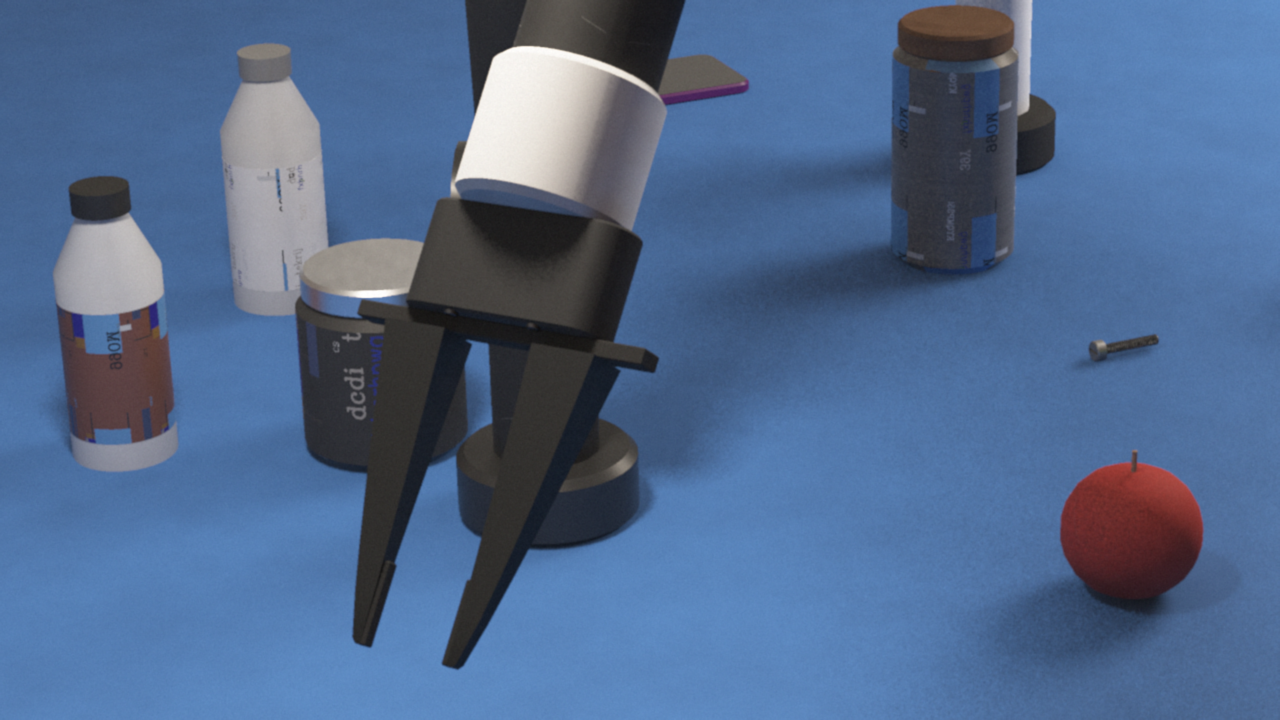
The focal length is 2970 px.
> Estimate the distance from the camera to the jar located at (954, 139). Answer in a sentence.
Its depth is about 170 centimetres.
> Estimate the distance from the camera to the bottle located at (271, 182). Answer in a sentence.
Its depth is about 167 centimetres.
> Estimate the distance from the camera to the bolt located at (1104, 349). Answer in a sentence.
Its depth is about 161 centimetres.
